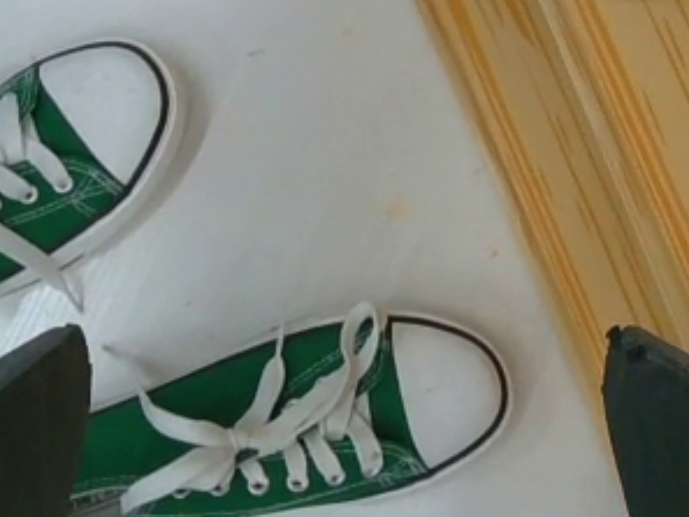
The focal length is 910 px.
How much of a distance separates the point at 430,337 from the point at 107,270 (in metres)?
0.167

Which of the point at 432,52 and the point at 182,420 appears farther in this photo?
the point at 432,52

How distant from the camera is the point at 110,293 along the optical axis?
462mm

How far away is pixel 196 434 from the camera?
0.394 metres

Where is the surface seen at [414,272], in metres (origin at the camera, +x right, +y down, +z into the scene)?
(0.036, 0.007, 0.473)

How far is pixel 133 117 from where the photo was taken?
0.434 m

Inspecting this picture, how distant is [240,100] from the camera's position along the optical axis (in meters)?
0.476

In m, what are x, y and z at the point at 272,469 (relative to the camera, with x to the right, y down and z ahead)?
(-0.032, 0.094, 0.405)

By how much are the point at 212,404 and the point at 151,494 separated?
0.051 metres

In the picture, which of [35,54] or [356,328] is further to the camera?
[35,54]

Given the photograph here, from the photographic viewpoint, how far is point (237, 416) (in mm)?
419

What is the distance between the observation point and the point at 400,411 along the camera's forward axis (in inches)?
16.63

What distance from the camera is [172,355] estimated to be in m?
0.461

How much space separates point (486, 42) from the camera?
47.0 centimetres

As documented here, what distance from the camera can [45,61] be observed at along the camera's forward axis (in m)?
0.436

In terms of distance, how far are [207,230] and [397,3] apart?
6.28 inches

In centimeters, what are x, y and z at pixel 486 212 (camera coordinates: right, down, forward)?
(7.5, -2.5, 47.8)

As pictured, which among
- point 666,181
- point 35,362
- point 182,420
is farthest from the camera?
point 182,420

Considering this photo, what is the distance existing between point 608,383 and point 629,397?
0.010 meters

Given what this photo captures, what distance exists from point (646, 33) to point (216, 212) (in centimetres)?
23.3

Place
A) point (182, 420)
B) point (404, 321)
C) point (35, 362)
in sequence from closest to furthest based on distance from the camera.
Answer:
1. point (35, 362)
2. point (182, 420)
3. point (404, 321)

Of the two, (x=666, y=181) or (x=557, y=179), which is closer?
(x=666, y=181)

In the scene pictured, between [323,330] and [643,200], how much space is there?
0.574ft
